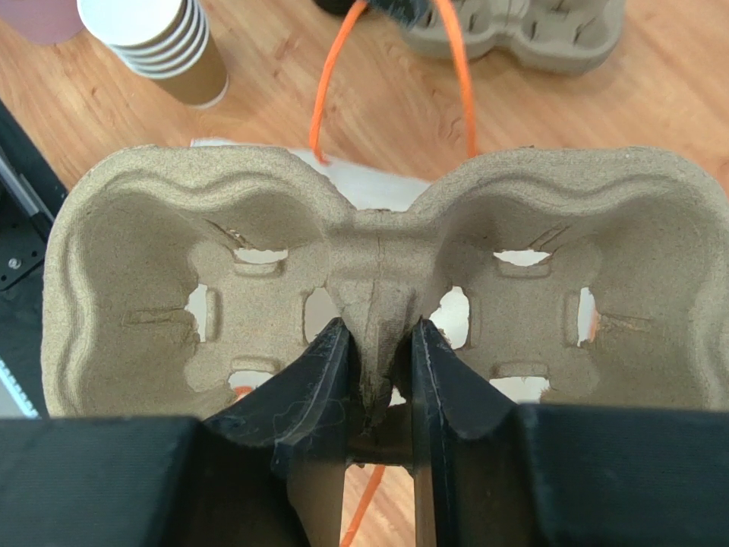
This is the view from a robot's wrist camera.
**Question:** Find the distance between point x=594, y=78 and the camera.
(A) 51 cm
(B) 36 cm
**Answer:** A

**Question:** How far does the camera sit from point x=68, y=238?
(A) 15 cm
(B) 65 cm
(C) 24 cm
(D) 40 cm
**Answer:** A

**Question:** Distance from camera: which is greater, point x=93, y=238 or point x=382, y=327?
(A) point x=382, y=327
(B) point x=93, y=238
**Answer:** B

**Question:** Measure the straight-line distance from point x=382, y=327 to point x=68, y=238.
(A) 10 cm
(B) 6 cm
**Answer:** A

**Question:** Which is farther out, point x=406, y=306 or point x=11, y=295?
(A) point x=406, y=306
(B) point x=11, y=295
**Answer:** B

